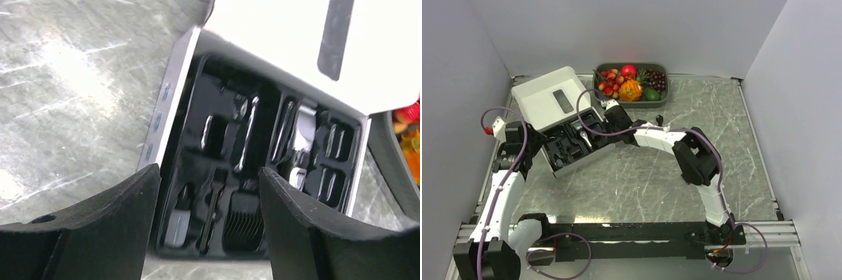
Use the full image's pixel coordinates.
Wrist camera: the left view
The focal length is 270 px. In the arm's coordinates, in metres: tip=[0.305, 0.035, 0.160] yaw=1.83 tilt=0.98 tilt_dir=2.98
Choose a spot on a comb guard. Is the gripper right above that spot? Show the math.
Comb guard: pixel (242, 221)
Going straight down, the gripper lands at: (152, 156)
Error right in the picture ~ 0.091 m
Error up in the picture ~ -0.070 m
Picture right, in the arm's axes = (cos(yaw), sin(yaw)) = (cos(1.83), sin(1.83)) = (-0.256, 0.967)
Picture up, in the arm's axes = (-sin(yaw), cos(yaw)) = (-0.967, -0.256)
Move = error right * picture right + error up * picture up = 0.091 * (-0.256, 0.967) + (-0.070) * (-0.967, -0.256) = (0.044, 0.106) m
Goal = tip + move = (0.305, 0.035) + (0.044, 0.106) = (0.349, 0.141) m
Length of the move = sqrt(0.044**2 + 0.106**2) = 0.115 m
Lined up (within 0.02 m)? 0.115 >= 0.02, so no
